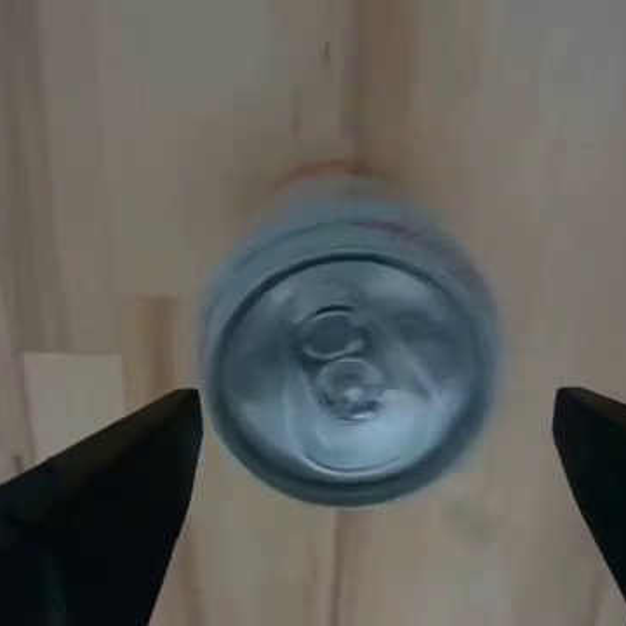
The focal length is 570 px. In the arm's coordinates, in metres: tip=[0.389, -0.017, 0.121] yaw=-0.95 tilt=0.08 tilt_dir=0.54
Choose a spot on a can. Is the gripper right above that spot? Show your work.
Can: pixel (348, 346)
Spot straight below the gripper: (372, 417)
Offset right in the image ≈ -0.005 m
Offset up in the image ≈ 0.015 m
Image right, in the arm's axes = (cos(yaw), sin(yaw)) = (cos(-0.95), sin(-0.95)) = (0.582, -0.813)
Image up, in the arm's axes = (-sin(yaw), cos(yaw)) = (0.813, 0.582)
Move = offset right · image right + offset up · image up = -0.005 · (0.582, -0.813) + 0.015 · (0.813, 0.582) = (0.009, 0.013) m
New position = tip + move = (0.389, -0.017) + (0.009, 0.013) = (0.398, -0.004) m
Length of the move = √(0.009² + 0.013²) = 0.016 m
Lined up (within 0.02 m)? 0.016 < 0.02, so yes
